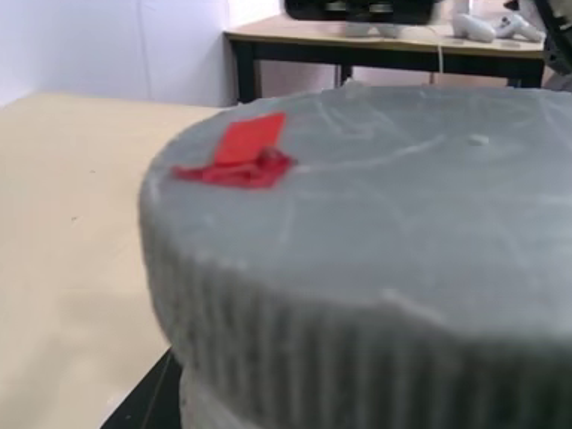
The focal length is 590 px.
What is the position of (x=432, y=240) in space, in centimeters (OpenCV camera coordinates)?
(1.4, 0.2, 5.5)

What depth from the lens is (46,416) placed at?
30.5 cm

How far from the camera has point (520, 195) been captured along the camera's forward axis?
60 millimetres

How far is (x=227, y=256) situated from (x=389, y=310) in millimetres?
17

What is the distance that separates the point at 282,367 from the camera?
54 millimetres

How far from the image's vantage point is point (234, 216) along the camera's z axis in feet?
0.20

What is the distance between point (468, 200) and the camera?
0.197 ft

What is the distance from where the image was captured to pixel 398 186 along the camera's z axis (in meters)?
0.06

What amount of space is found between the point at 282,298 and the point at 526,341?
0.02 meters

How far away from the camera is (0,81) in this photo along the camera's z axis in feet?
2.75

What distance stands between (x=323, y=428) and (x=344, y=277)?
0.01 m

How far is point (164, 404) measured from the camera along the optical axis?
73 mm

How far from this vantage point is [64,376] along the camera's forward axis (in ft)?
1.09

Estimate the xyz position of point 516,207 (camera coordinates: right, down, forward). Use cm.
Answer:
(2.3, -0.1, 5.8)

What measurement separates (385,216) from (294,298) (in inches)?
0.54

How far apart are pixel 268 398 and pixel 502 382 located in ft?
0.07

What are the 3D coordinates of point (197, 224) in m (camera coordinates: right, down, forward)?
(-0.009, 0.001, 0.061)
